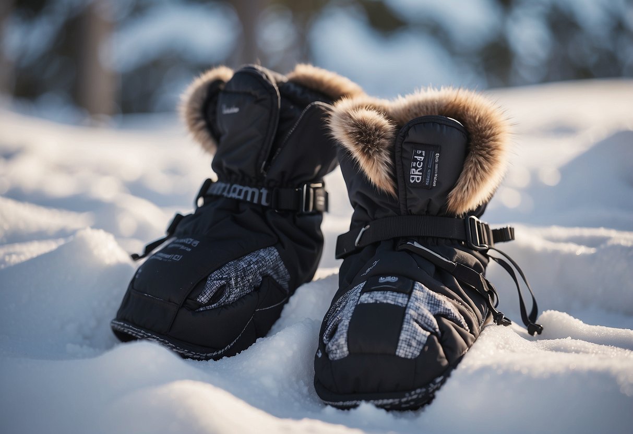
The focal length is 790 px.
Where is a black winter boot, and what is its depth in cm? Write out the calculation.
Location: (410, 246)
Opposite edges: (383, 406), (439, 92)
Size in the image = √((439 - 383)² + (406 - 92)²) = 319 px
True size ≈ 27.2 cm
Distance = focal length × true size / size in the image = 790 × 27.2 / 319 = 67.4 cm
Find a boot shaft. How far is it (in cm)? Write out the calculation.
Location: (421, 154)
Opposite edges: (338, 157), (507, 150)
Size in the image = √((507 - 338)² + (157 - 150)²) = 169 px
True size ≈ 14.6 cm
Distance = focal length × true size / size in the image = 790 × 14.6 / 169 = 68.2 cm
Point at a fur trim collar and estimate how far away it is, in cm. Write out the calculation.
Location: (225, 74)
Opposite edges: (179, 110), (356, 84)
Size in the image = √((356 - 179)² + (110 - 84)²) = 179 px
True size ≈ 19.4 cm
Distance = focal length × true size / size in the image = 790 × 19.4 / 179 = 85.6 cm
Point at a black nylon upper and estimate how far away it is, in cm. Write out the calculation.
Location: (238, 228)
Opposite edges: (178, 351), (297, 86)
Size in the image = √((297 - 178)² + (351 - 86)²) = 290 px
True size ≈ 28.5 cm
Distance = focal length × true size / size in the image = 790 × 28.5 / 290 = 77.6 cm
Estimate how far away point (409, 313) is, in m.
0.61
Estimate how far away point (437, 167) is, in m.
0.68
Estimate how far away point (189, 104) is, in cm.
86.7
